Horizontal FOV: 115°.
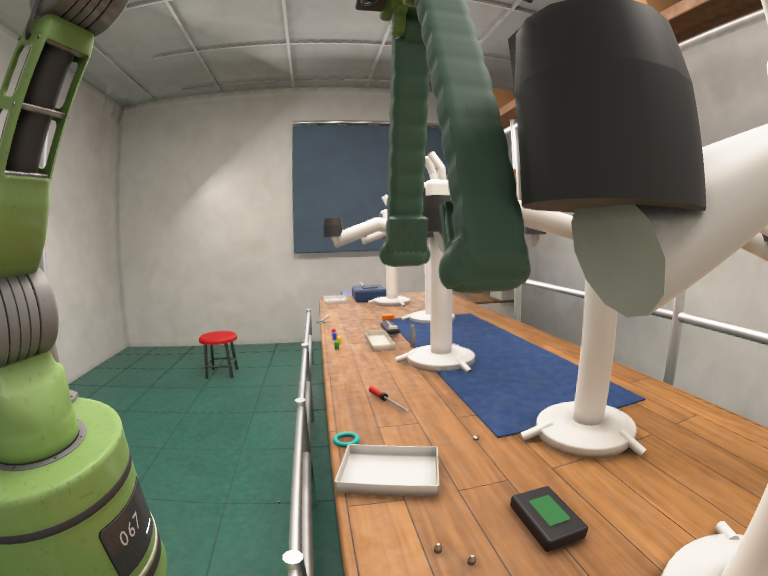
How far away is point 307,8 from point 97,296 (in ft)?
13.415

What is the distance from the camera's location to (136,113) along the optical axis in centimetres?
427.2

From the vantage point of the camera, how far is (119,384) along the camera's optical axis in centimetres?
326.3

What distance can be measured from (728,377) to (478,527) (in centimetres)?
279.7

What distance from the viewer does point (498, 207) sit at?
0.158 m

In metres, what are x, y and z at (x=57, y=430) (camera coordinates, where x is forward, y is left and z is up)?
(0.333, 0.409, -0.178)

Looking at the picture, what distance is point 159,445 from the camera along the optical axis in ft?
7.336

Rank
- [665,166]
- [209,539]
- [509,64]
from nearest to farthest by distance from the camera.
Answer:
[665,166] → [209,539] → [509,64]

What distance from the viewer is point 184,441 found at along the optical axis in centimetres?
233.8

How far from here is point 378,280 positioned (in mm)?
5187

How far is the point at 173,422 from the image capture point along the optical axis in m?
2.605

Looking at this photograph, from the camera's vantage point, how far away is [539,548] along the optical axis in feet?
1.889

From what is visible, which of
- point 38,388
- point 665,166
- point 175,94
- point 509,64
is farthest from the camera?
point 175,94

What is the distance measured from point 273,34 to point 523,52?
13.331ft

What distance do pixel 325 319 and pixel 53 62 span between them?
256.6cm

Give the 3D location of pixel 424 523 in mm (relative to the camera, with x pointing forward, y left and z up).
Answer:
(692, -84, -490)

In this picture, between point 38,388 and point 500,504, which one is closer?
point 38,388

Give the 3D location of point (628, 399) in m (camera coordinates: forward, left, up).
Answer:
(1.154, -0.886, -0.404)

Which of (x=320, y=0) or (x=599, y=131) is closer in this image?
(x=599, y=131)

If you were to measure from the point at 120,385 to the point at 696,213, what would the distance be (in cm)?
436.2

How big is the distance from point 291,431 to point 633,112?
284.5cm

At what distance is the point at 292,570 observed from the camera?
0.727 metres

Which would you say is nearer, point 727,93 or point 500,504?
point 500,504
